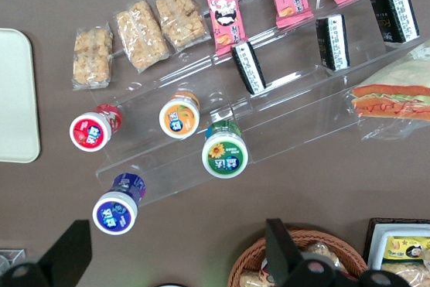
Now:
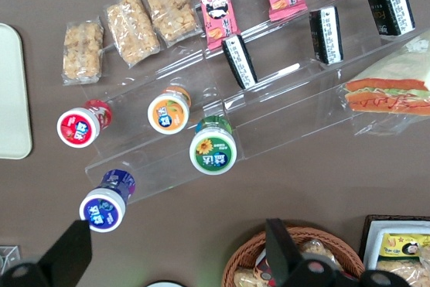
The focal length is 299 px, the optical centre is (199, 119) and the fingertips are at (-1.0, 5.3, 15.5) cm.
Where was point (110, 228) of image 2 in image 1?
[122, 231]
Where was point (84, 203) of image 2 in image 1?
[97, 206]
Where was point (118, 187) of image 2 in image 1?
[130, 190]
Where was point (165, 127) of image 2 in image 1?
[176, 131]
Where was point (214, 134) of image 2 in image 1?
[226, 138]
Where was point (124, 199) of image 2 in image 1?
[136, 202]
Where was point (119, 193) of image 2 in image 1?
[131, 196]
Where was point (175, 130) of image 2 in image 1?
[185, 134]
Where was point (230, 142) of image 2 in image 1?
[241, 146]
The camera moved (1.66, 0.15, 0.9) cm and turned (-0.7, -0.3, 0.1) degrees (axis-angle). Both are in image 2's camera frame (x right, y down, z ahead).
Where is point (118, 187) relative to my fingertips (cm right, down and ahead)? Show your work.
Same point in image 1: (130, 190)
Lens distortion: small
With the camera's turn undone = (130, 190) rotated by (0.7, 0.3, -0.1) degrees = (132, 186)
Parallax in x = 132 - 118 = 14 px
Pixels from centre = 132 - 199 = -67 px
Depth = (focal length * move right - pixels from centre * move ahead) / parallax = (299 * 1.66 - (-67) * 0.9) / 14 = (496.34 - (-60.3)) / 14 = 556.64 / 14 = 39.8 cm
Right of the camera = (x - centre x) * depth / focal length = (118 - 199) * 39.8 / 299 = -10.8 cm
Down from the camera = (y - centre y) * depth / focal length = (187 - 119) * 39.8 / 299 = 9.1 cm
From the fingertips = (right, down, depth) - fingertips = (-10.8, 9.1, 39.8) - (-1.0, 5.3, 15.5) = (-9.8, 3.8, 24.3) cm
Between the fingers? no
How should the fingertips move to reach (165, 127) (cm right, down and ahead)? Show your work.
Same point in image 1: (176, 131)
Lens distortion: small, but the point shifts too little to triangulate reliably
Depth by eye: about 40.9 cm
Right of the camera = (x - centre x) * depth / focal length = (165 - 199) * 40.9 / 299 = -4.7 cm
Down from the camera = (y - centre y) * depth / focal length = (127 - 119) * 40.9 / 299 = 1.1 cm
From the fingertips = (right, down, depth) - fingertips = (-4.7, 1.1, 40.9) - (-1.0, 5.3, 15.5) = (-3.7, -4.2, 25.4) cm
Between the fingers? no
